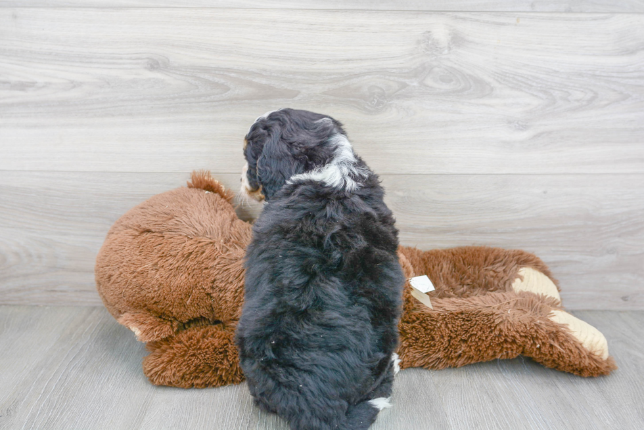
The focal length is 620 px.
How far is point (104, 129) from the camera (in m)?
0.876
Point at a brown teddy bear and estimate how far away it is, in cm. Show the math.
Position in the image: (206, 298)
Edge pixels: (95, 270), (600, 333)
Size in pixels = √((600 - 95)² + (333 - 270)²) = 509 px
Real size ≈ 64.0 cm
Distance = focal length · real size / size in pixels = 620 · 64.0 / 509 = 78.0 cm
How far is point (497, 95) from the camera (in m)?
0.870
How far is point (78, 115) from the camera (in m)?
0.873
